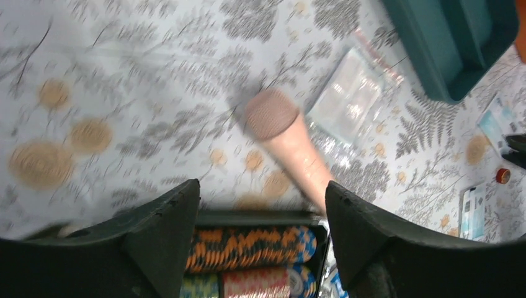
**How far apart are the jaw tips and the peach microphone?**
The straight-line distance between the gripper tips and the peach microphone is 0.089 metres.

